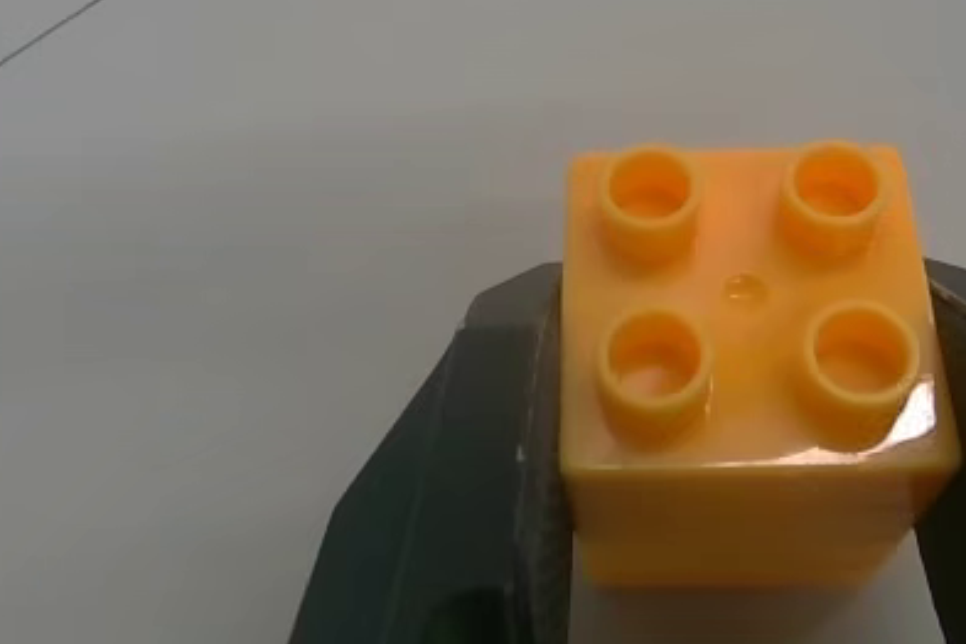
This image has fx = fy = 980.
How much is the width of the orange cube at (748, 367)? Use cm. 3.0 centimetres
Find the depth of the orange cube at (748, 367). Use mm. 78 millimetres
